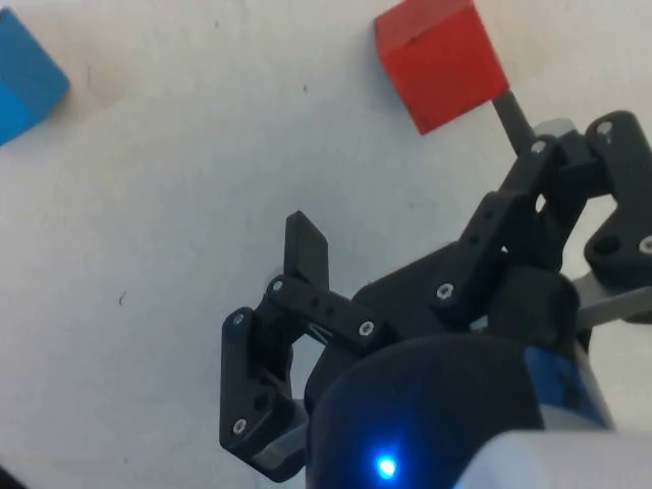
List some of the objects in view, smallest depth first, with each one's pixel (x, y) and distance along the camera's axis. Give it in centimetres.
- red cube: [439, 56], 29.3 cm
- blue cube: [32, 85], 32.4 cm

